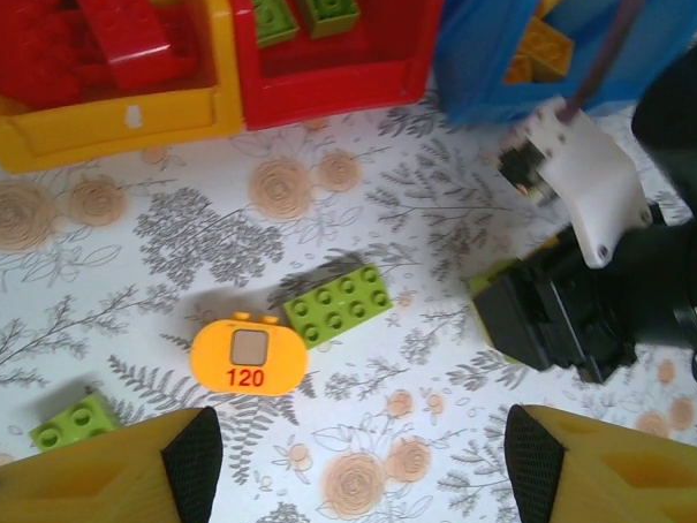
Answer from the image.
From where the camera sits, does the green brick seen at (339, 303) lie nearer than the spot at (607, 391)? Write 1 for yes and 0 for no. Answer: 1
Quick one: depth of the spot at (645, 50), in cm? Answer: 31.2 centimetres.
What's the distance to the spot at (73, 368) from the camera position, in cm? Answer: 24.3 centimetres.
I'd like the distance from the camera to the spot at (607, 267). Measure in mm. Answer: 206 millimetres.
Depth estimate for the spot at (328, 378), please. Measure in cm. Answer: 28.7 centimetres.
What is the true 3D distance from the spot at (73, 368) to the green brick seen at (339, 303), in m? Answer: 0.151 metres.
